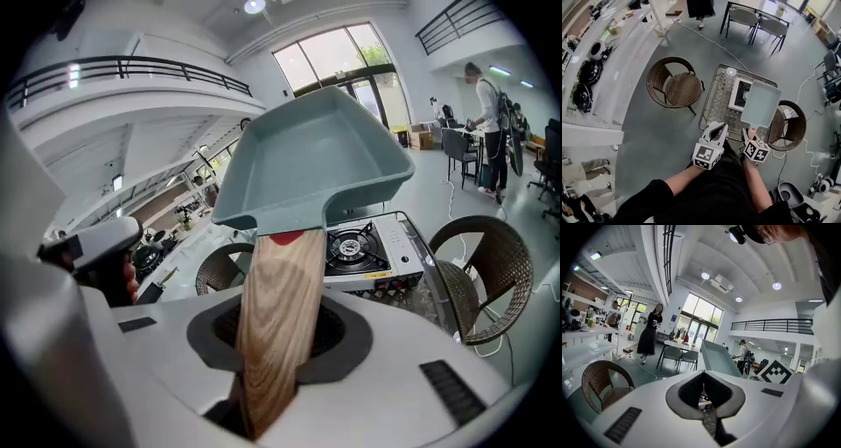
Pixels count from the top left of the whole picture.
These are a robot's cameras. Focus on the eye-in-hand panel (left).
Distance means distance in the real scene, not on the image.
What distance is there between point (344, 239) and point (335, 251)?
6.2 cm

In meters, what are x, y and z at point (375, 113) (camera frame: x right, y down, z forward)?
(2.884, -3.302, 2.892)

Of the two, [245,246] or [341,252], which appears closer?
[341,252]

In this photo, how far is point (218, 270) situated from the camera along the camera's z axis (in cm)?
90.4

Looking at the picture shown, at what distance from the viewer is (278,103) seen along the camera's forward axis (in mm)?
3419

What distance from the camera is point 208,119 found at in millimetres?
2549

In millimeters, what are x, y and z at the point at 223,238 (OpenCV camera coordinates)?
(-869, 262, 1892)

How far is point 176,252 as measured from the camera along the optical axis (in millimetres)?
1243

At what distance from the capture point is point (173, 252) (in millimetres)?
1208

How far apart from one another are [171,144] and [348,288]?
4.375 m

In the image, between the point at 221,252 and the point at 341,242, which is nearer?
the point at 341,242

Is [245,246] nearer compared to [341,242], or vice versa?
[341,242]

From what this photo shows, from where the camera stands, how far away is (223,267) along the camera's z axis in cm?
93.8

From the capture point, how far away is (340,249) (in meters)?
0.430

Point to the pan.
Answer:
(314, 157)

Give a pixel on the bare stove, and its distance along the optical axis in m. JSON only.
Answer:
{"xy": [362, 249], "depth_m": 0.393}

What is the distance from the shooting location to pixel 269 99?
3409 mm

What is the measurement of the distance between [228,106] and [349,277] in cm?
334.6

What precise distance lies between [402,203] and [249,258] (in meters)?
2.235
